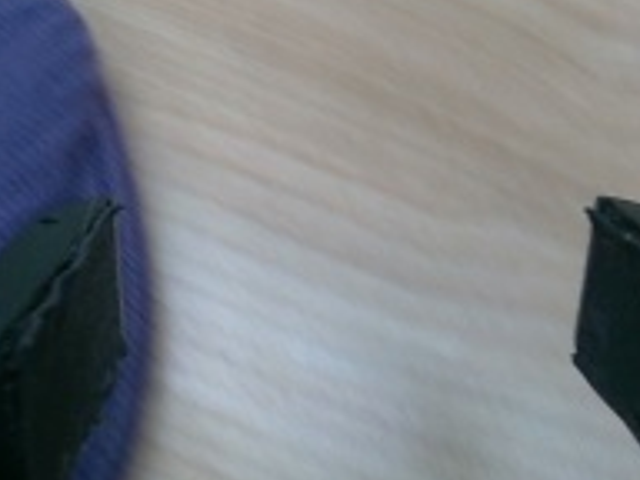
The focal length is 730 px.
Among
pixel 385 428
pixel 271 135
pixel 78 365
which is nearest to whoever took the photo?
pixel 78 365

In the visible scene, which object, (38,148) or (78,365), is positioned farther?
(38,148)

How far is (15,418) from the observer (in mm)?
66

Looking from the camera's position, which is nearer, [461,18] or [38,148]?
[38,148]

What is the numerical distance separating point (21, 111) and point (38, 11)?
1.04 inches

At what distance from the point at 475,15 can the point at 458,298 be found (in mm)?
76

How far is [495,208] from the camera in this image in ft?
0.54

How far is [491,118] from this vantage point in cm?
17.2

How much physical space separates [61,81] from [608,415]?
13.6cm

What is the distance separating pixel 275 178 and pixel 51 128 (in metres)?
0.05

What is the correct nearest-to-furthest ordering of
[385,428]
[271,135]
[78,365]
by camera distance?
[78,365]
[385,428]
[271,135]

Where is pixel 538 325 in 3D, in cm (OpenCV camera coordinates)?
(4.5, 1.7, 15.4)

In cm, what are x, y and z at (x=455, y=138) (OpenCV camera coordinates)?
(3.1, -2.4, 17.0)

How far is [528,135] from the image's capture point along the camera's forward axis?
17.1cm

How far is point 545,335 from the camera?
153 millimetres

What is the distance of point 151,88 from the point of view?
170mm

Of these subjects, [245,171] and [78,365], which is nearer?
[78,365]

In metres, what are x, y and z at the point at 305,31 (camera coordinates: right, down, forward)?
(-0.004, -0.052, 0.178)

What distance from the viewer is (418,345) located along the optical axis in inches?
5.93

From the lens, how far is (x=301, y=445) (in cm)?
14.2

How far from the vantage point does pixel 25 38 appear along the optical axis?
164 mm

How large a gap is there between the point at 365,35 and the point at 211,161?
0.05 metres
